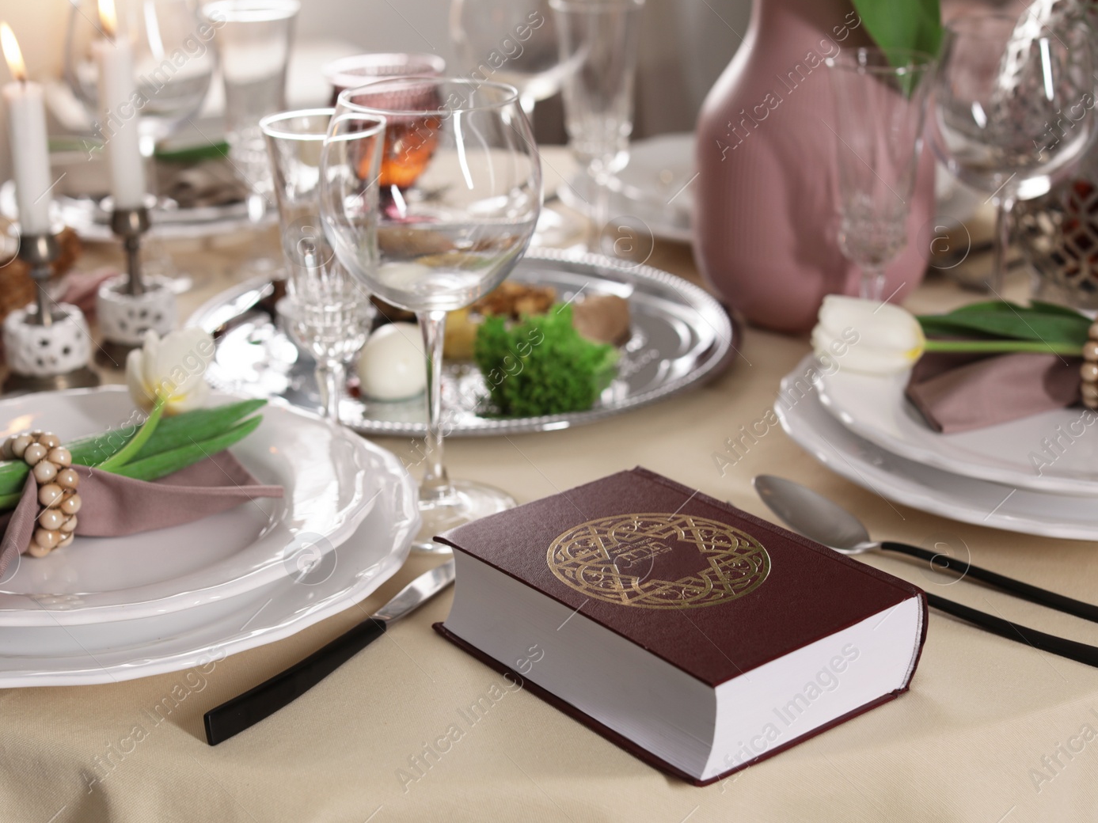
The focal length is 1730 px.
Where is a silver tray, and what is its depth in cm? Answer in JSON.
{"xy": [643, 366], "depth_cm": 102.7}
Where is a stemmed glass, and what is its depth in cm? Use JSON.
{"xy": [435, 223], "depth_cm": 76.0}
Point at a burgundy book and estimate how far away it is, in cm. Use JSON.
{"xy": [681, 620], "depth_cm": 65.1}
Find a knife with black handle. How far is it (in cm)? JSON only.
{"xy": [320, 661], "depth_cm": 69.9}
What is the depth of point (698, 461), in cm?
89.9
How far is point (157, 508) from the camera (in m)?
0.77
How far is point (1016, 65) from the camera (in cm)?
100.3
